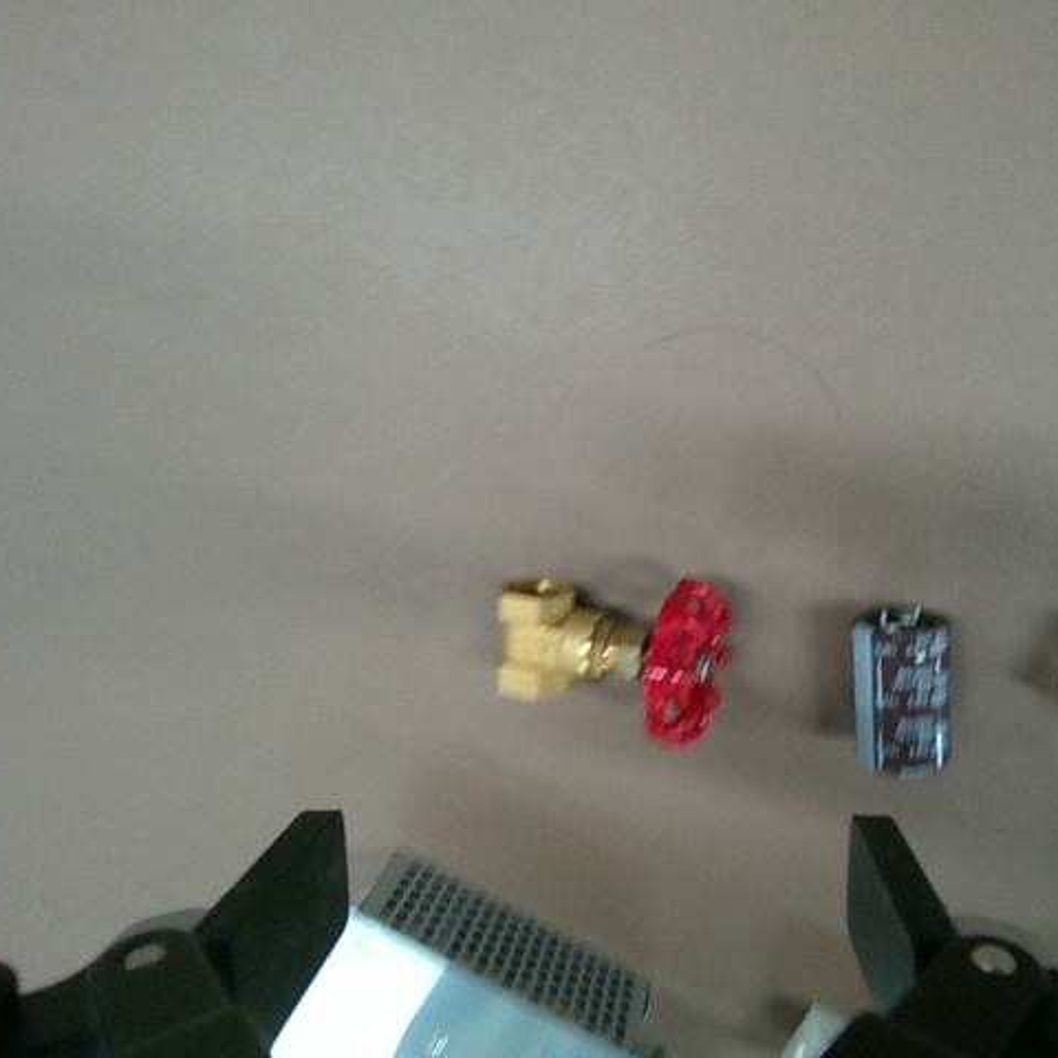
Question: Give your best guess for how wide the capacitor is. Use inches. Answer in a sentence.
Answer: I'd say 1.1 in.

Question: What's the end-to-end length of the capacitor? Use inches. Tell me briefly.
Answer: 2.1 in end to end.

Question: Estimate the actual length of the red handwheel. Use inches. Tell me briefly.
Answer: Estimated 1.9 in.

